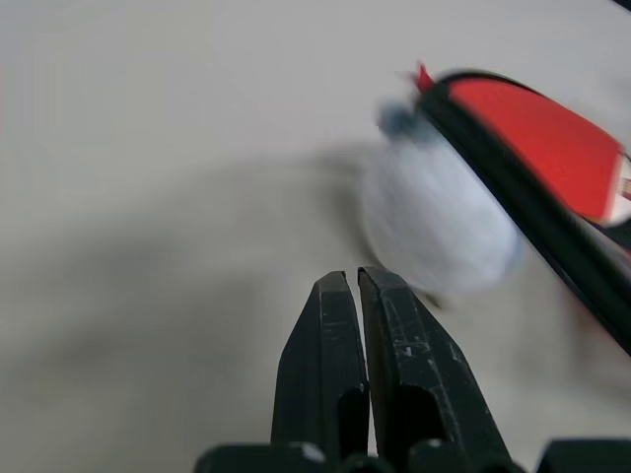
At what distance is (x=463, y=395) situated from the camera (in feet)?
0.198

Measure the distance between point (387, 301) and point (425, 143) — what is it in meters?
0.085

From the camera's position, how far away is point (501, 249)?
0.492ft

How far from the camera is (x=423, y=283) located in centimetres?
16.0

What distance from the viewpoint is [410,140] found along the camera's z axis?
144mm

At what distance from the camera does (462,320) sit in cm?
19.8

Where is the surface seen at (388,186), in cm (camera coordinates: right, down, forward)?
(2.9, -2.1, 15.4)

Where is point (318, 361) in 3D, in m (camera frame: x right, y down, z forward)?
(0.000, 0.020, 0.064)

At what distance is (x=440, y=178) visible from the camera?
0.143 meters

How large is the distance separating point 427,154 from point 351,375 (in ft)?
0.340

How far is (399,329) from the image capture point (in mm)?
70

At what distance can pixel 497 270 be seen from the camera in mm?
157

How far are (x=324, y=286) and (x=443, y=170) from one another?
0.083 meters

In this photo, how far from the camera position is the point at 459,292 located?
0.530 ft

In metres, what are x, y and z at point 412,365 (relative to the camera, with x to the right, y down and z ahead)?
(0.016, 0.021, 0.064)
